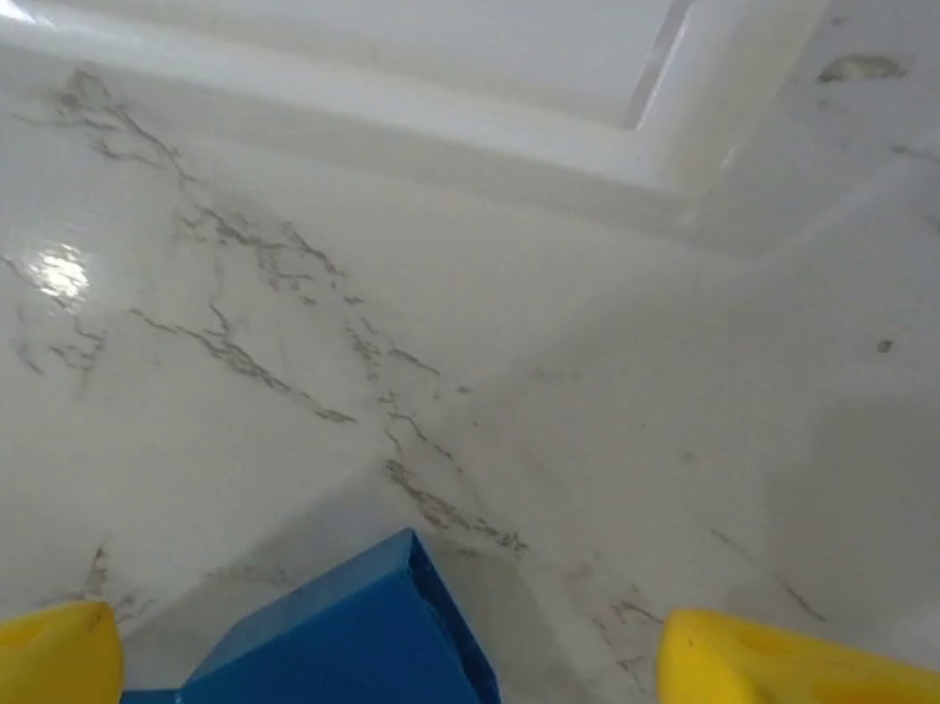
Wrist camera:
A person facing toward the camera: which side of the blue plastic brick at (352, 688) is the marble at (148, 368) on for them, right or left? Right
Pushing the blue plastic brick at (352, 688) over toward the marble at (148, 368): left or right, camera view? Left
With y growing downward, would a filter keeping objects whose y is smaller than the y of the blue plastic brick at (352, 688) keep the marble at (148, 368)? Yes
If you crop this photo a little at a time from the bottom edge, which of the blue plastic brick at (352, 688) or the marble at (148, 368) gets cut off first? The blue plastic brick
